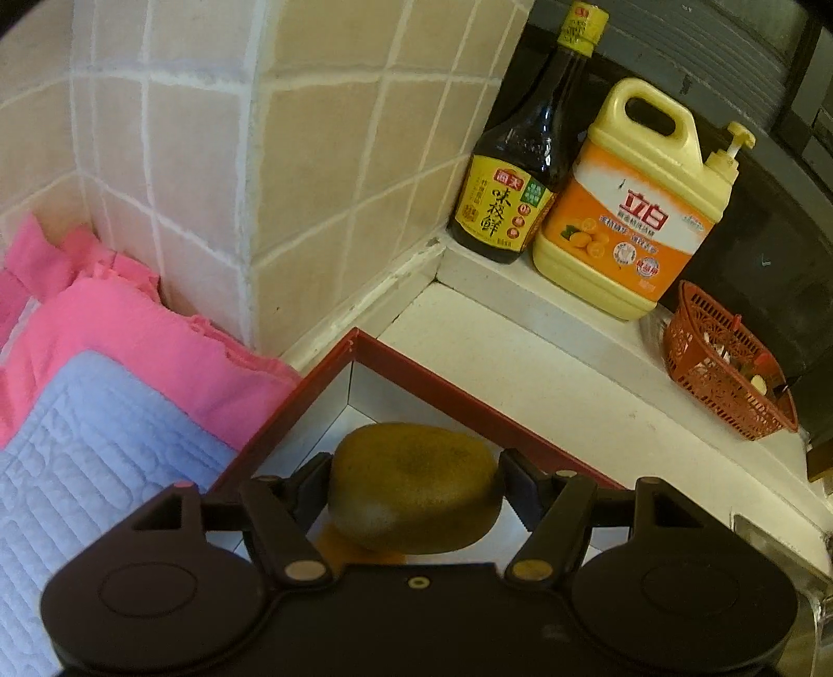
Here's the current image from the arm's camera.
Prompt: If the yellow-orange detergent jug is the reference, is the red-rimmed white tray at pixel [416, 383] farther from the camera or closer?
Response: closer

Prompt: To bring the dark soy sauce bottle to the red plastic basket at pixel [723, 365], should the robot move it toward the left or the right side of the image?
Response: right

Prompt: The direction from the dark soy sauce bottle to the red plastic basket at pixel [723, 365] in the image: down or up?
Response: down

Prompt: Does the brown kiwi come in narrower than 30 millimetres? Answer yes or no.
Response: no

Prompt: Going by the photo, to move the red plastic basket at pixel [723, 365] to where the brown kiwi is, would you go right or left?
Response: left

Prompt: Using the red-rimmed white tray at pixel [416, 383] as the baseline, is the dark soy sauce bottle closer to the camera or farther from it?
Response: farther

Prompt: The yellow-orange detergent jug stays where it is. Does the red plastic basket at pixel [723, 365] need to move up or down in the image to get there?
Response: up

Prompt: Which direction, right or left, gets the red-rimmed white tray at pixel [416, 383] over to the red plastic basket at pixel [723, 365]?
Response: right

